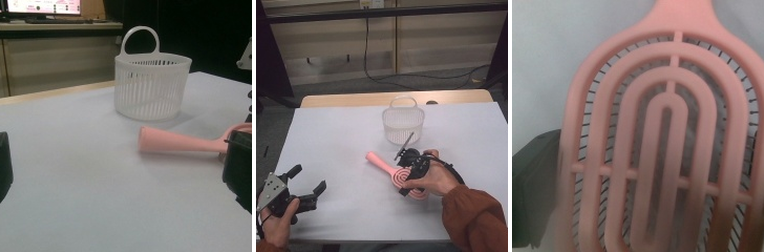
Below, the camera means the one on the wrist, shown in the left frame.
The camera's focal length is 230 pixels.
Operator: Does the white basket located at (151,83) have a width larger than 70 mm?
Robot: Yes.
